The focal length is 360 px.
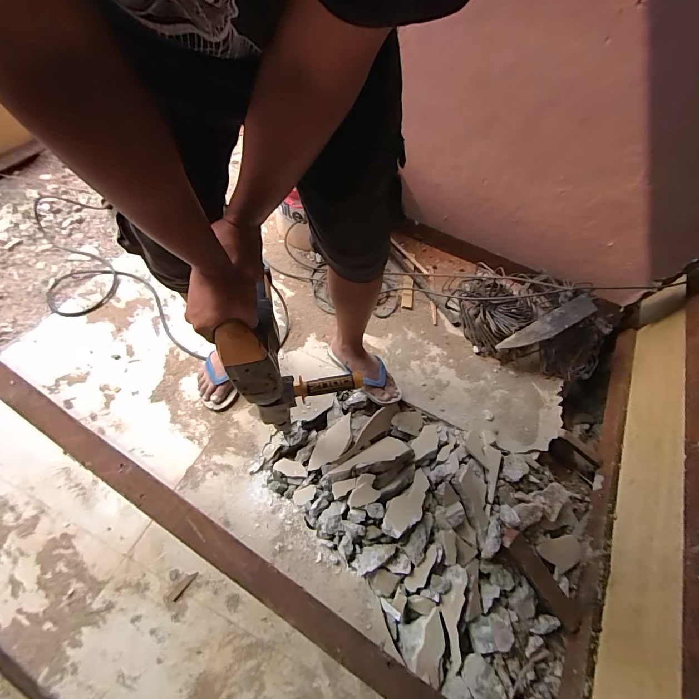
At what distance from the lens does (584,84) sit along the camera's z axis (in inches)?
31.41

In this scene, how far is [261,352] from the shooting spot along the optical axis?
1.671 ft

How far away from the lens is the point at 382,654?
513 mm

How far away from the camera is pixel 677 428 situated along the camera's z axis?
0.883 meters

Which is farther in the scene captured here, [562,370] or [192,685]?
[562,370]

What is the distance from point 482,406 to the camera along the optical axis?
100.9cm

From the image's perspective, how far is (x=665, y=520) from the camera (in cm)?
78.3

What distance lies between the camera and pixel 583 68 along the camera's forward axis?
78.3 cm

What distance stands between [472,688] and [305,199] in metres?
0.965

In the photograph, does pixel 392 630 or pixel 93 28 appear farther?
pixel 392 630

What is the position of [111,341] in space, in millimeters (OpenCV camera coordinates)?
(-665, -23, 994)

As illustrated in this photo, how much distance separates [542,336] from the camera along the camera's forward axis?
1.007 meters

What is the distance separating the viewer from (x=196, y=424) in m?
0.894

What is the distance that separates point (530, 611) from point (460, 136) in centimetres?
119.2

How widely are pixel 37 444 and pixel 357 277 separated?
2.756 ft

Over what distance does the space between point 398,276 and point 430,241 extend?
0.822 ft

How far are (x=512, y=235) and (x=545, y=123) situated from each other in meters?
0.331

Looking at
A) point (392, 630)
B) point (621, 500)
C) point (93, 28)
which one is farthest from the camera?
point (621, 500)

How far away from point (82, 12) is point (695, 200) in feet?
3.934

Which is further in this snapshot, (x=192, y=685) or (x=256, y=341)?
(x=192, y=685)

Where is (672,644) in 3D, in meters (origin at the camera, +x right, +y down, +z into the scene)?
(0.590, 0.539, 0.651)

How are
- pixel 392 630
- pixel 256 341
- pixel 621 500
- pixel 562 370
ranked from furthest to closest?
pixel 562 370 > pixel 621 500 > pixel 392 630 > pixel 256 341

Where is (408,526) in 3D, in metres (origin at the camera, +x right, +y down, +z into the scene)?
(0.127, 0.381, 0.766)
